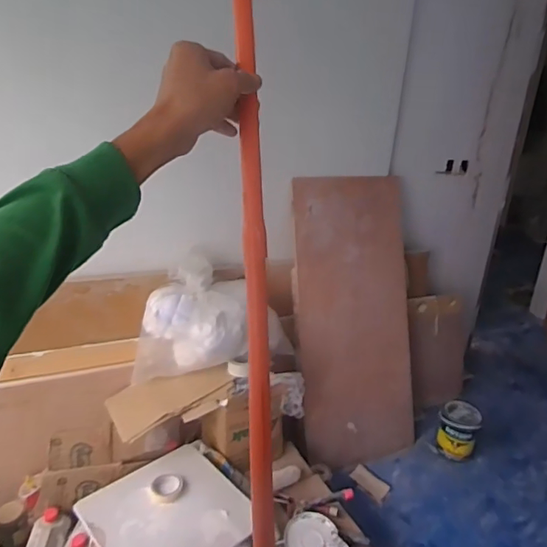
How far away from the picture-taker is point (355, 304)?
220.8cm

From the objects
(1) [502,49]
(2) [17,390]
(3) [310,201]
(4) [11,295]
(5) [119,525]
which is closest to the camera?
(4) [11,295]

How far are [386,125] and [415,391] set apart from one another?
1331mm

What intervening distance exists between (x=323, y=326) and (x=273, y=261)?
0.352 m

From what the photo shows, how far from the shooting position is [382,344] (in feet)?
7.440

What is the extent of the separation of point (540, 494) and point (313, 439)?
99.7 centimetres

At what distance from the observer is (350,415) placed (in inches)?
86.95

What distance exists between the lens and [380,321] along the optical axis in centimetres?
226.0

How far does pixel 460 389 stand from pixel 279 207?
1.424 metres

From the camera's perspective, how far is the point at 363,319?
87.87 inches

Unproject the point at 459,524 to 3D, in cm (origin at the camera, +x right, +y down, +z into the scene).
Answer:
(70.3, 93.1, 192.5)

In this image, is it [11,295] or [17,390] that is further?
[17,390]

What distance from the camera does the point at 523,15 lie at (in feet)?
7.116

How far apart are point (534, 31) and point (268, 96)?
1377 millimetres

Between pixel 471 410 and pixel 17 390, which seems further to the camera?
pixel 471 410

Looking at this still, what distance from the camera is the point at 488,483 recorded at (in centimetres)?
210.6

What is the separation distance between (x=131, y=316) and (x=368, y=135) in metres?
1.265

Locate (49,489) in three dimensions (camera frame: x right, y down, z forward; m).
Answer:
(-0.700, 0.666, 1.654)

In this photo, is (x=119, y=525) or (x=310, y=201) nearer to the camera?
(x=119, y=525)

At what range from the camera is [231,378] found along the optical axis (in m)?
1.806

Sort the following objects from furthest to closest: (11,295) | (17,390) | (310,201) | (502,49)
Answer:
1. (502,49)
2. (310,201)
3. (17,390)
4. (11,295)

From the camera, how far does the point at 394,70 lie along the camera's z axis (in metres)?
2.005

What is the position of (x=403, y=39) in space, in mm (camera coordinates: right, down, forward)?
(550, -986, 1943)
